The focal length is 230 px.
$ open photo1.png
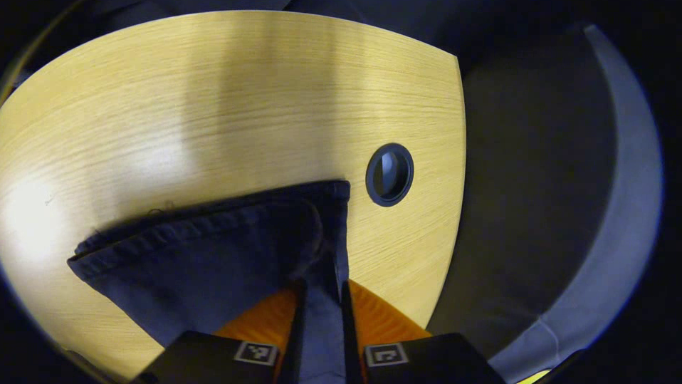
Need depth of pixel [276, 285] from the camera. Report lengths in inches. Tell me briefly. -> The z-distance from the camera to pixel [276, 285] is 4.9 inches.
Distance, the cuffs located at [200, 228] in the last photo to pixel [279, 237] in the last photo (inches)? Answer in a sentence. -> The distance separating the cuffs located at [200, 228] in the last photo and pixel [279, 237] in the last photo is roughly 1.7 inches.
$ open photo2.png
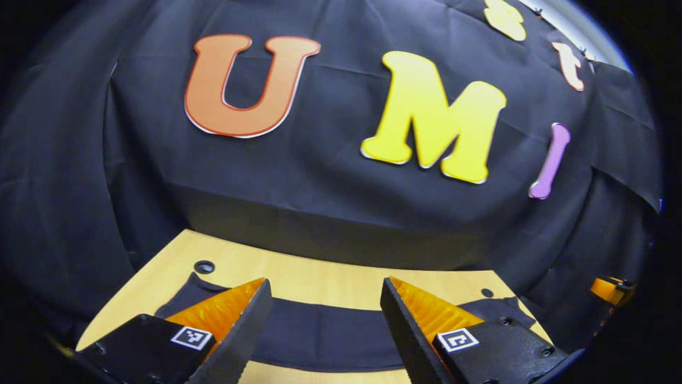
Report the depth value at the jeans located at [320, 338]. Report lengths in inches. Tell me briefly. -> The jeans located at [320, 338] sit 13.1 inches from the camera.
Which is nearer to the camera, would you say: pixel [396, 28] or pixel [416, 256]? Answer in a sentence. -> Comparing how far pixel [396, 28] and pixel [416, 256] are from the camera, the nearer is pixel [396, 28].
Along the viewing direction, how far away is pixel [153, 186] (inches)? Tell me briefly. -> Pixel [153, 186] appears at a camera distance of 18.2 inches.
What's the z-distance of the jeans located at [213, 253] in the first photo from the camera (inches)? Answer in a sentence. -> The camera depth at the jeans located at [213, 253] in the first photo is 3.9 inches.
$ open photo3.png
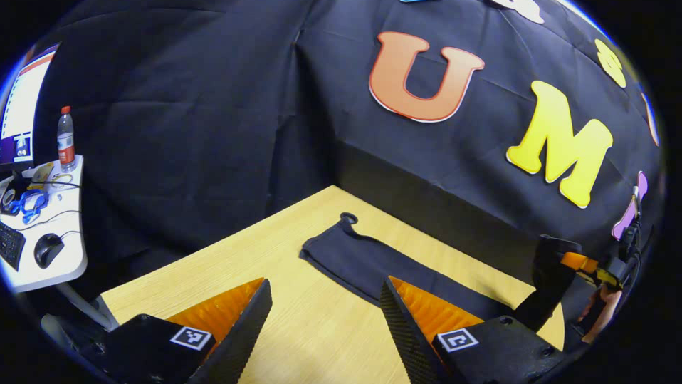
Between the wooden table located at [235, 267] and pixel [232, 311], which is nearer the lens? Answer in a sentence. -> Between the wooden table located at [235, 267] and pixel [232, 311], the nearer to the camera turns out to be pixel [232, 311].
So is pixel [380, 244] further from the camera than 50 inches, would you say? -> nope
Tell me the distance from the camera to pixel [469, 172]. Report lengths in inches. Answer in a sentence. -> As far as I can tell, pixel [469, 172] is 20.3 inches from the camera.
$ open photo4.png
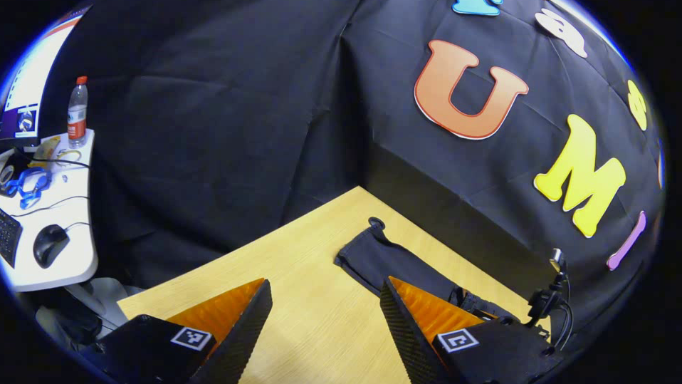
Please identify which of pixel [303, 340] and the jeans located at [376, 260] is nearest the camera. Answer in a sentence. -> Looking at pixel [303, 340] and the jeans located at [376, 260], what sits nearer the lens is pixel [303, 340].
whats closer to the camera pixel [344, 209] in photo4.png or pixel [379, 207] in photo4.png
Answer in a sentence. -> Between pixel [344, 209] in photo4.png and pixel [379, 207] in photo4.png, the one that comes first in depth is pixel [344, 209] in photo4.png.
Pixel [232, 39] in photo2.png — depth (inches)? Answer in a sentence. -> Measured from the camera, pixel [232, 39] in photo2.png is 13.9 inches away.
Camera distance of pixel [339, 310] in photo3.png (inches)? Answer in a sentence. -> Looking through the camera, pixel [339, 310] in photo3.png is about 12.7 inches away.
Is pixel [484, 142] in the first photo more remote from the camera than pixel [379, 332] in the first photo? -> yep
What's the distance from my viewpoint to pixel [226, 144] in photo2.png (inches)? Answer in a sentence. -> The distance from the camera to pixel [226, 144] in photo2.png is 17.0 inches.
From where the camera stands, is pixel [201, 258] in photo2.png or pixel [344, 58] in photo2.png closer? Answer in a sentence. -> From the camera's viewpoint, the closer of pixel [201, 258] in photo2.png and pixel [344, 58] in photo2.png is pixel [344, 58] in photo2.png.
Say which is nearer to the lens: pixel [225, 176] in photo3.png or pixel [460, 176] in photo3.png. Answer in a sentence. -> Out of pixel [225, 176] in photo3.png and pixel [460, 176] in photo3.png, closest to the camera is pixel [460, 176] in photo3.png.
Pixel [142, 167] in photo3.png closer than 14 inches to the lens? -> nope
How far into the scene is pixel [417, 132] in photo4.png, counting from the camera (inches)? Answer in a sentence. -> From the lens, pixel [417, 132] in photo4.png is about 22.7 inches away.
